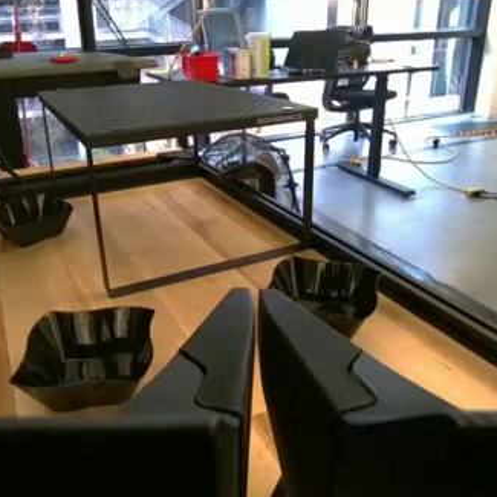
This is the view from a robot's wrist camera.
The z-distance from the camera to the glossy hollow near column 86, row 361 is 35.8cm.
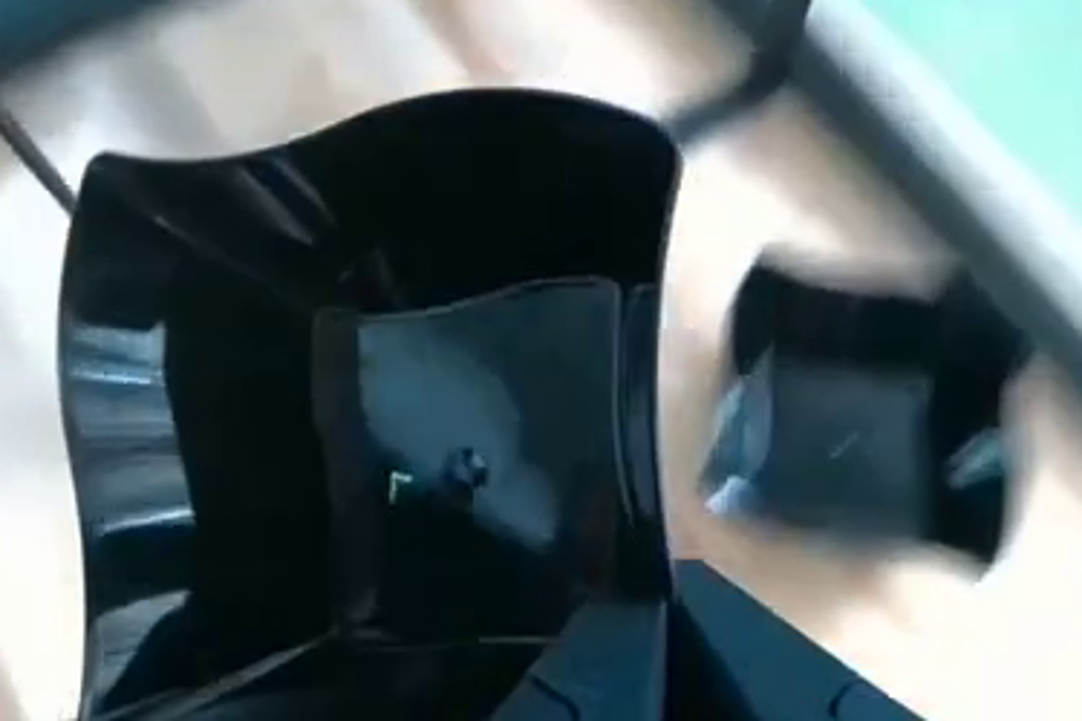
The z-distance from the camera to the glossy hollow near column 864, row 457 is 28.9cm.
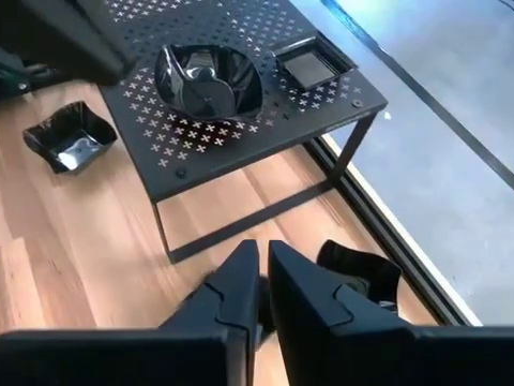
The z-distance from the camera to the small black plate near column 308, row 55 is 32.9cm.
